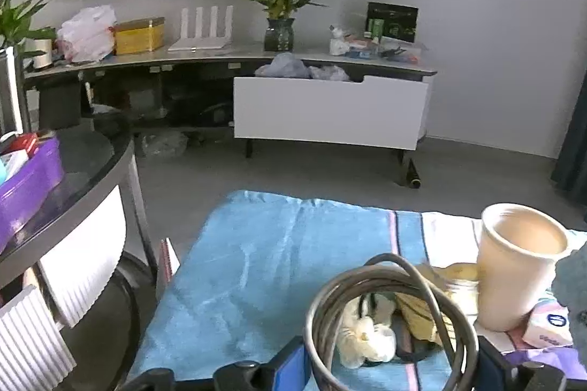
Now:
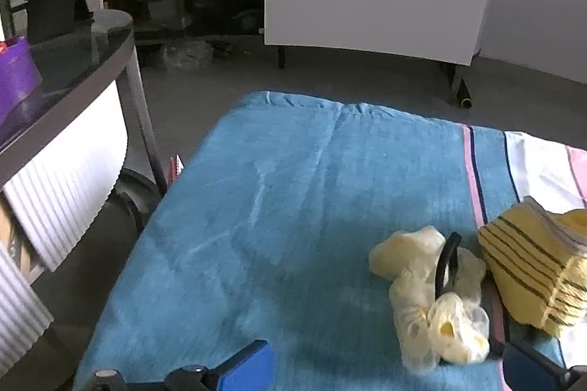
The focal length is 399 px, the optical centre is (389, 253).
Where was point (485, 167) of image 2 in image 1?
[405, 241]
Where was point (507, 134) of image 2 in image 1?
[423, 215]
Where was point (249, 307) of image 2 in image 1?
[245, 336]
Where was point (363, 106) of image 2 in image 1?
[316, 201]
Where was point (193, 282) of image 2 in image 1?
[206, 322]
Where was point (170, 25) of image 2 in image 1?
[149, 114]
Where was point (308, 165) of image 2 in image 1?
[278, 247]
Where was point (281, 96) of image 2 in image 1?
[256, 194]
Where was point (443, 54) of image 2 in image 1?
[390, 141]
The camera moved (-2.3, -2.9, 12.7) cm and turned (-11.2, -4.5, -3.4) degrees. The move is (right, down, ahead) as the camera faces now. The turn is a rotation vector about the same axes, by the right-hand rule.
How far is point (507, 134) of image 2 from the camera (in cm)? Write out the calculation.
Same point in image 1: (423, 215)
Lens distortion: too large to triangulate
Depth by eye ≈ 35.3 cm
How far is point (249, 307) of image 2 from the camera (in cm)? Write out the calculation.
Same point in image 1: (245, 336)
Lens distortion: too large to triangulate
Depth by eye ≈ 20.6 cm
